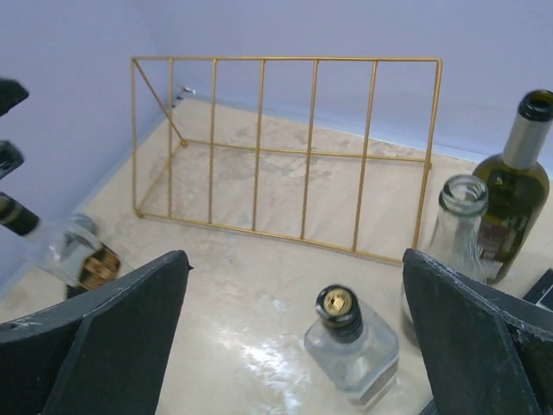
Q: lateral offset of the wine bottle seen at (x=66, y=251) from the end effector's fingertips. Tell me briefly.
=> From here, 27.7 cm to the left.
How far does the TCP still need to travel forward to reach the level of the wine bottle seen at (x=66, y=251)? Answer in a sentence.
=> That'd be 19.5 cm.
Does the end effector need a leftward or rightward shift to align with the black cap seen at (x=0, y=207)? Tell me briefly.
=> Easy: left.
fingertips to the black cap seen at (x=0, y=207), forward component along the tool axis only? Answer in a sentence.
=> I'd say 19.0 cm.
